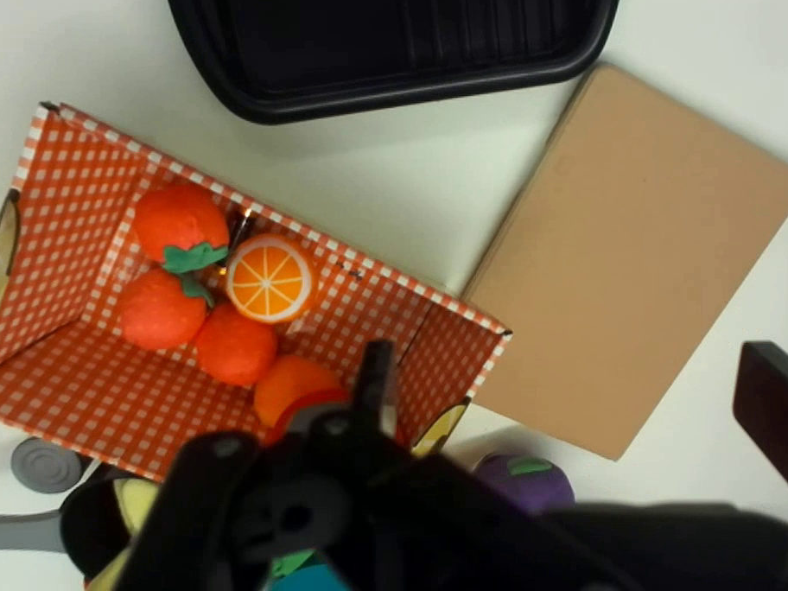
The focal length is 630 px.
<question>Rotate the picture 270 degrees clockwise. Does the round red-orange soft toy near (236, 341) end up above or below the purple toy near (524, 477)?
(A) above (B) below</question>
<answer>B</answer>
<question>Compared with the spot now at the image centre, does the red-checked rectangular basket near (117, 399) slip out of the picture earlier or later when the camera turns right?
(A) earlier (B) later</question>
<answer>A</answer>
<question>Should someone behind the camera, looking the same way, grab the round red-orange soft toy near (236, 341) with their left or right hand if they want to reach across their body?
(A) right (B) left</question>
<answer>A</answer>
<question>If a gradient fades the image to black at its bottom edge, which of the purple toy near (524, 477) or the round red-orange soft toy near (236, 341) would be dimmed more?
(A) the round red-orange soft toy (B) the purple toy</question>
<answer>B</answer>
